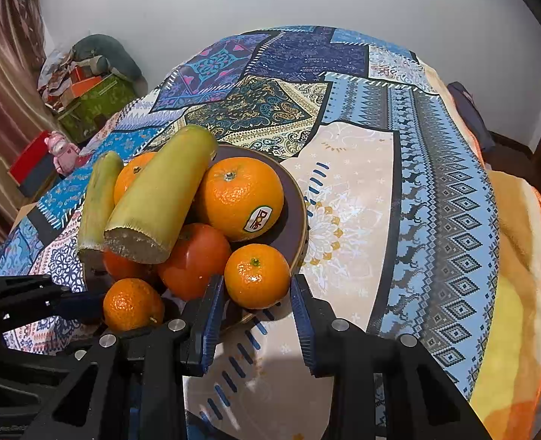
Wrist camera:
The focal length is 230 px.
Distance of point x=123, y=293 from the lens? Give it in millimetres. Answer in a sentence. Point x=123, y=293 lies at roughly 107 millimetres from the camera.
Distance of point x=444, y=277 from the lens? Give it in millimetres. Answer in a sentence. Point x=444, y=277 lies at roughly 110 millimetres from the camera.
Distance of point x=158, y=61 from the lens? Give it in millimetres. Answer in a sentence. Point x=158, y=61 lies at roughly 1127 millimetres from the camera.
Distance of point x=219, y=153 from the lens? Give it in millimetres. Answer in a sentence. Point x=219, y=153 lies at roughly 223 millimetres from the camera.
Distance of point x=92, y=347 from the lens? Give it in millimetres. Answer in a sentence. Point x=92, y=347 lies at roughly 53 millimetres from the camera.
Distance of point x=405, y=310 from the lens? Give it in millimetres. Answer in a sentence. Point x=405, y=310 lies at roughly 111 millimetres from the camera.
